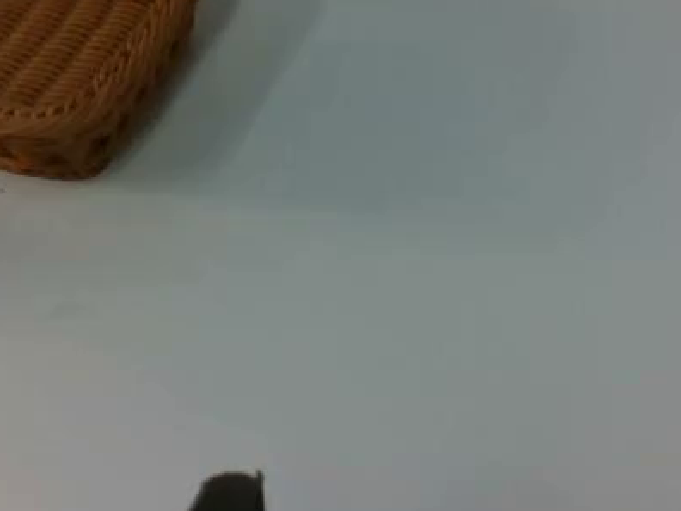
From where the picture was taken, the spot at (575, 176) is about twenty-one inches away.
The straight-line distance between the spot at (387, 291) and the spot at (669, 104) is eight inches.
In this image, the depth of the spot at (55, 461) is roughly seventeen inches.
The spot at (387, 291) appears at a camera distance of nineteen inches.
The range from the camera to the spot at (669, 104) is twenty-two inches.
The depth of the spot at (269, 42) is twenty-four inches.
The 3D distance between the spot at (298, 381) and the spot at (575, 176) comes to seven inches.
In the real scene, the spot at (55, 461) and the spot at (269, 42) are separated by eleven inches, point to point.
